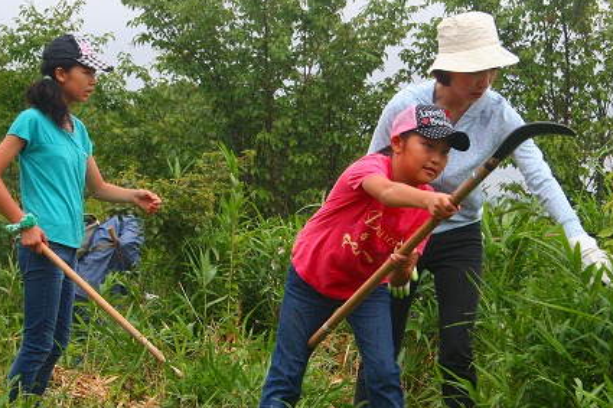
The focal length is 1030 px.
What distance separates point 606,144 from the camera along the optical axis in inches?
508

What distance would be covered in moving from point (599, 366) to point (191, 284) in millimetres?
2522

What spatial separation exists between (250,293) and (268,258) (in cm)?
21

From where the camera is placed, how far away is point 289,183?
541 inches

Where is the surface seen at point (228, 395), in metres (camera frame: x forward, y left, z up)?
(4.35, 0.33, -0.81)

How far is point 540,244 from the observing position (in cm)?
464

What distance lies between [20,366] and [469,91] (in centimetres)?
203

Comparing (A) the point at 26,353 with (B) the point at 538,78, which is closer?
(A) the point at 26,353

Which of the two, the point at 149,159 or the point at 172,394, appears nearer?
the point at 172,394

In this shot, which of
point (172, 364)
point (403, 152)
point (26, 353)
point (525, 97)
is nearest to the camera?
point (403, 152)

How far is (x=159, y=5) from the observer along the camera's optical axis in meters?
13.7

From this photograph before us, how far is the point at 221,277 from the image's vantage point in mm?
5526

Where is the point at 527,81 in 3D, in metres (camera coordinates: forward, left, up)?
(13.83, -2.97, 1.65)

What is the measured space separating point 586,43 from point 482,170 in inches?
466

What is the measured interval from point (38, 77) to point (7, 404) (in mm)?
11313

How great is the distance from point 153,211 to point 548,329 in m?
1.96

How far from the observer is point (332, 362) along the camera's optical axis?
506 cm

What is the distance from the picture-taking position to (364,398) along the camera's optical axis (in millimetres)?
3959

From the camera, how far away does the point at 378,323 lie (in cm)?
357

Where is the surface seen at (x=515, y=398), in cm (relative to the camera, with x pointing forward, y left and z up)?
(383, -78, -73)

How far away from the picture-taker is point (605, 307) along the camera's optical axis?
12.7ft

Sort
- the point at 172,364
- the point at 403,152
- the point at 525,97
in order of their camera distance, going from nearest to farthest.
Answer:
the point at 403,152 < the point at 172,364 < the point at 525,97

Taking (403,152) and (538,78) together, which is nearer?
(403,152)
